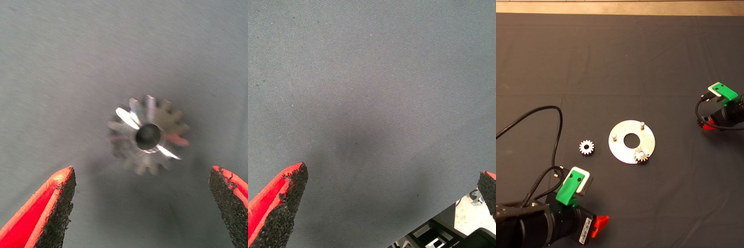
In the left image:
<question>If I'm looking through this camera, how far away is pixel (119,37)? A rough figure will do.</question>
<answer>116 millimeters</answer>
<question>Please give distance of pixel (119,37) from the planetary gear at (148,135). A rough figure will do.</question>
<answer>60 millimeters</answer>
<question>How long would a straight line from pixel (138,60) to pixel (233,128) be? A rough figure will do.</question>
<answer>75 millimeters</answer>
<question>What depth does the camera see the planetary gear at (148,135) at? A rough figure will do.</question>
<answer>107 millimeters</answer>
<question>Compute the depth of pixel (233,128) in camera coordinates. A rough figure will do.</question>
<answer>128 millimeters</answer>
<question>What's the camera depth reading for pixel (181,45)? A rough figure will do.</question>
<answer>118 millimeters</answer>
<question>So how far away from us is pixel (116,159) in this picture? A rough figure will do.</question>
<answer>131 millimeters</answer>
